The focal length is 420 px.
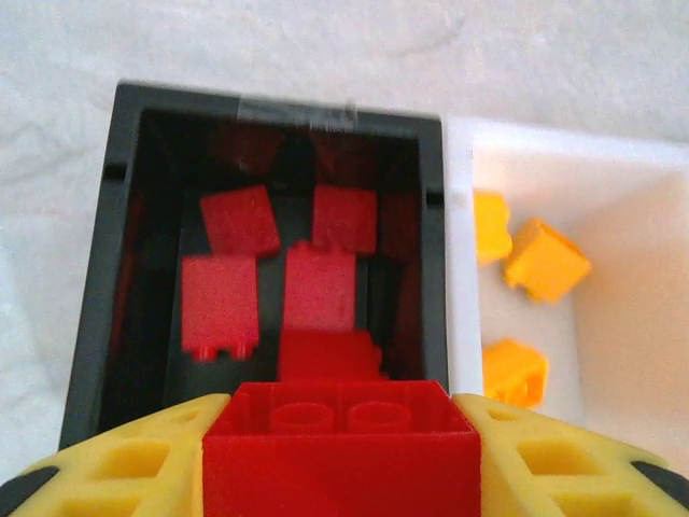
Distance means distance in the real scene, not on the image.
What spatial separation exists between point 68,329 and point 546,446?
0.211 m

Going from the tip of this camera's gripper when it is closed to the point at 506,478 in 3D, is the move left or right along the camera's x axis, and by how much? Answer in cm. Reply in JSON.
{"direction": "right", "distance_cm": 2.0}

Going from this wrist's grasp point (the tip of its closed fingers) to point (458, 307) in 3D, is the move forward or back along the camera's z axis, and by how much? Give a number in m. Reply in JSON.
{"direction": "forward", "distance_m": 0.056}

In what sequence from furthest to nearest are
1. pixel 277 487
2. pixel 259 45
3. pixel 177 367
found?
pixel 259 45 → pixel 177 367 → pixel 277 487

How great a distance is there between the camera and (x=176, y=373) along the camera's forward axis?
0.200 meters

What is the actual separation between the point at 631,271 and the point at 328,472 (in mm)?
201

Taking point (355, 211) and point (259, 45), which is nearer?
point (355, 211)

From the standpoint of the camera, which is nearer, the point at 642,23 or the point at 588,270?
the point at 588,270

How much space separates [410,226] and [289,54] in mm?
149

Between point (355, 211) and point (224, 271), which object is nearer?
point (224, 271)

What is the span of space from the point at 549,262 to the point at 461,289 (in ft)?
0.304

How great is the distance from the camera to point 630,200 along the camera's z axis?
8.10 inches

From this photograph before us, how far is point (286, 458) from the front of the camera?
66mm

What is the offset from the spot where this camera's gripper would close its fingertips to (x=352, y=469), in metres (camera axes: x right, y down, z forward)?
(0.001, -0.002, -0.026)

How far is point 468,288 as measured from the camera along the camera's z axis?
0.151 m

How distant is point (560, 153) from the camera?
17.3 centimetres

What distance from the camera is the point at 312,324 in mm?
183

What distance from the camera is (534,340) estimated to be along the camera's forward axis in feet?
0.768

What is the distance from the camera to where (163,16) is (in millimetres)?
240

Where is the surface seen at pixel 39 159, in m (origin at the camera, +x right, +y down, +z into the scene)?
(-0.152, -0.051, 0.213)

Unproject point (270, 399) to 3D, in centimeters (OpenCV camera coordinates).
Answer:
(-1.3, 2.8, 8.4)

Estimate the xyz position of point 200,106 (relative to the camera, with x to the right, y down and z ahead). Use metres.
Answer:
(-0.049, -0.055, 0.149)

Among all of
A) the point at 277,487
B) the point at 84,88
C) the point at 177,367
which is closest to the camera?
the point at 277,487

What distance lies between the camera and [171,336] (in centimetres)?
20.2

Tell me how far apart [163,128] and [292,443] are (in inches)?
5.22

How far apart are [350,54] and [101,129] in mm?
147

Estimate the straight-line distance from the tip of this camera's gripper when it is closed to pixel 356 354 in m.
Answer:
0.079
